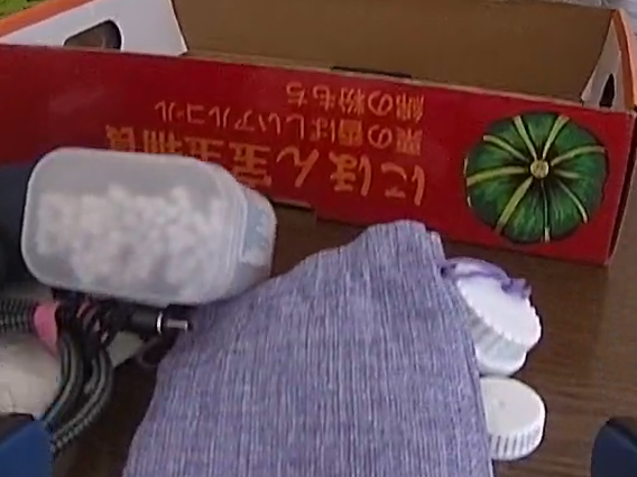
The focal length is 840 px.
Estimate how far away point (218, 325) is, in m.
0.264
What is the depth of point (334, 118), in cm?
34.9
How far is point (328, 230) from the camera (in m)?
0.367
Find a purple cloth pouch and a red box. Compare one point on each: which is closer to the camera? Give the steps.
Purple cloth pouch: pixel (306, 476), depth ~ 20.9 cm
Red box: pixel (492, 122), depth ~ 33.0 cm
Depths: 20.9 < 33.0
Closer: purple cloth pouch
